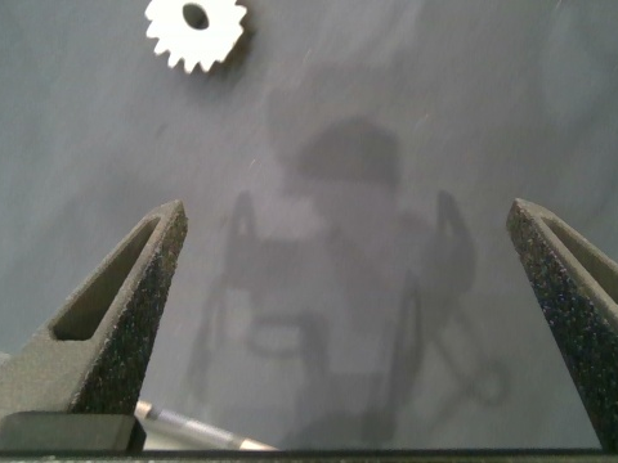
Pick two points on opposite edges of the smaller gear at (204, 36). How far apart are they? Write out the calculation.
True span ≈ 4.1 cm
Edges: (148, 36), (240, 36)
Apparent span = 240 − 148 = 92 px
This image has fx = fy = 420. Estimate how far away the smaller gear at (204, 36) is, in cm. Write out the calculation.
Depth = focal length × true span ÷ apparent span = 420 × 4.1 ÷ 92 = 18.7 cm
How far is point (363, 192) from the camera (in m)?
0.22
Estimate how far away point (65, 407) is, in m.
0.07
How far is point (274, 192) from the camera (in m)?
0.22
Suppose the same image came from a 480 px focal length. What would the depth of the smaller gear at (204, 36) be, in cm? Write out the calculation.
Depth = focal length × true span ÷ apparent span = 480 × 4.1 ÷ 92 = 21.4 cm
